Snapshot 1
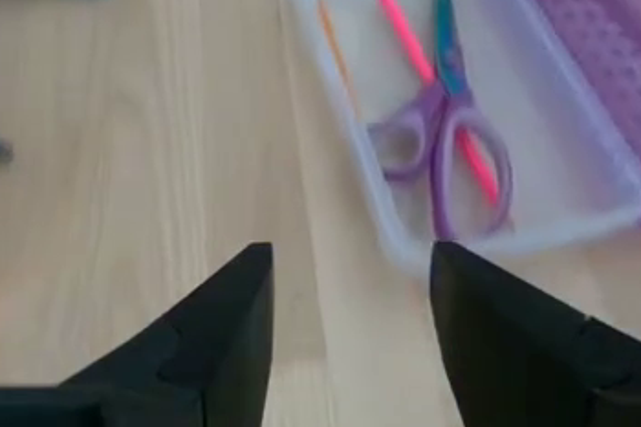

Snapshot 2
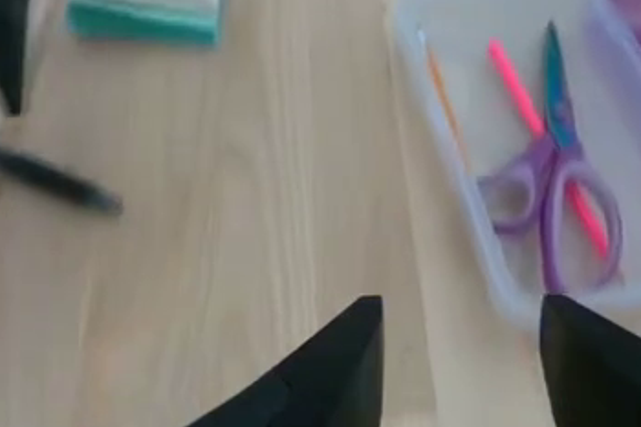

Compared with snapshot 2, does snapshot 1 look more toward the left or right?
Right.

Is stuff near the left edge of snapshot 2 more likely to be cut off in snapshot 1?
Yes.

